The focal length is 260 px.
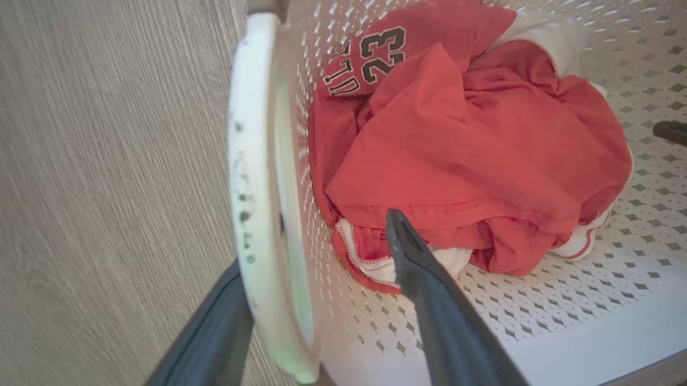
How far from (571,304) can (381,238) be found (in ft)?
0.445

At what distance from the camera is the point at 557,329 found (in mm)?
155

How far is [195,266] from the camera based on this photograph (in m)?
0.234

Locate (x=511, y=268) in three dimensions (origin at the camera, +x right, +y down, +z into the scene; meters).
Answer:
(0.125, 0.063, 0.189)

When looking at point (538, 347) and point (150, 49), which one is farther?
point (150, 49)

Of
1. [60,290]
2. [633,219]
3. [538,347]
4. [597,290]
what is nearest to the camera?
[538,347]

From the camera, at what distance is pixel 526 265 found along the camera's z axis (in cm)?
18.9

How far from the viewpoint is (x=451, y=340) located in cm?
6.0

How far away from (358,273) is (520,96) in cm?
16.4

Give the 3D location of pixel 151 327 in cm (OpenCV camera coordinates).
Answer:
(-18.0, 13.7, 23.9)

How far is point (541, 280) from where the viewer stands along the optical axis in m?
0.191

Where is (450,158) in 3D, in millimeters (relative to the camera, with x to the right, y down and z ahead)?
(62, -14, 149)

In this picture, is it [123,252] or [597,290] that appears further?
[123,252]

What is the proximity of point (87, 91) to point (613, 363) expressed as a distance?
39.2 cm

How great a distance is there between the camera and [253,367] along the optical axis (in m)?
0.259

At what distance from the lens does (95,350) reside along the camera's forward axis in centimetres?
23.6

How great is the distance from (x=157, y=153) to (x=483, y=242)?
10.44 inches

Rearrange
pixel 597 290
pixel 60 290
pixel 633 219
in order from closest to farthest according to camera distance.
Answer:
pixel 597 290
pixel 633 219
pixel 60 290

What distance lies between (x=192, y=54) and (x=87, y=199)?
149 millimetres

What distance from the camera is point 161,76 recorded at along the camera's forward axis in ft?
0.672

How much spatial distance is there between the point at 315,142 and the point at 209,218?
0.127 metres

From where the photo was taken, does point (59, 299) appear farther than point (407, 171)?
Yes

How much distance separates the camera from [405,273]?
8.2cm
